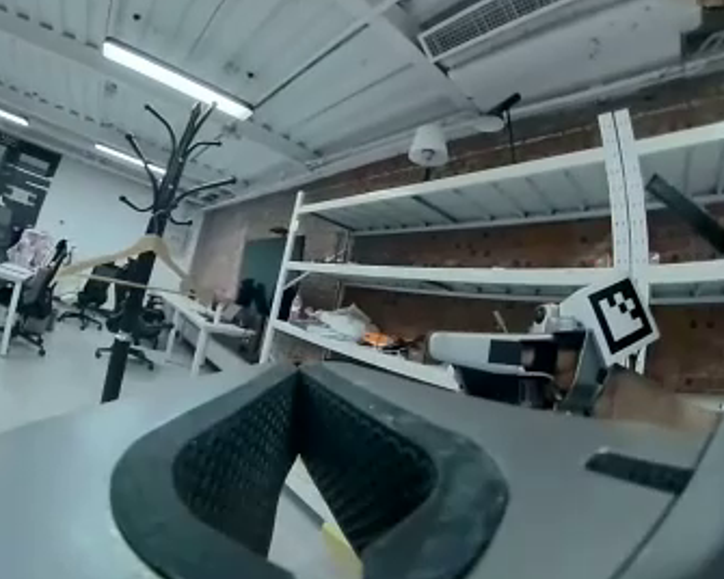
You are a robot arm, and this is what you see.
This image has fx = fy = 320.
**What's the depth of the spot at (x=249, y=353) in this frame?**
That's 3.00 m.

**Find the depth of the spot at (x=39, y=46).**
I'd estimate 1.35 m.

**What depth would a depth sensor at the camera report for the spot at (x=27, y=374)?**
Approximately 1.84 m.

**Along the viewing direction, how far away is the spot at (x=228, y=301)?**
Maybe 4.00 m.

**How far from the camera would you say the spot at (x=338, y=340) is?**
About 1.87 m from the camera.

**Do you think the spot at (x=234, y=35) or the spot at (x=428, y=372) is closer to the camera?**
The closer one is the spot at (x=428, y=372).

